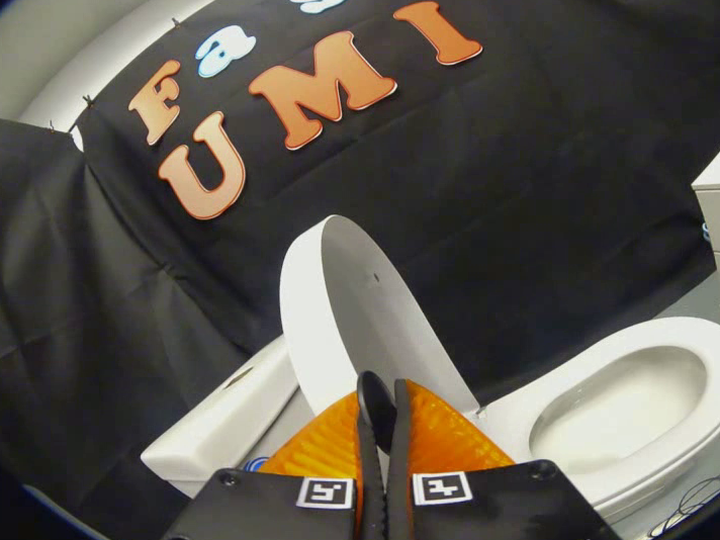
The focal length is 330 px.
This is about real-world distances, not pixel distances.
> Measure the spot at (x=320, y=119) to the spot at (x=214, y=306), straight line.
Approx. 78.6 centimeters.
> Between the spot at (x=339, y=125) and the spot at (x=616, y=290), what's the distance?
Approx. 107.7 centimeters.
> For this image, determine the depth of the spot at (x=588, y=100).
Approx. 72.5 centimeters.
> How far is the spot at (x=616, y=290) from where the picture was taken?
Approx. 87.2 centimeters.
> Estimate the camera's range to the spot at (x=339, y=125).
Approx. 85.5 centimeters.
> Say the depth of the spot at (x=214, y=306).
Approx. 108.5 centimeters.
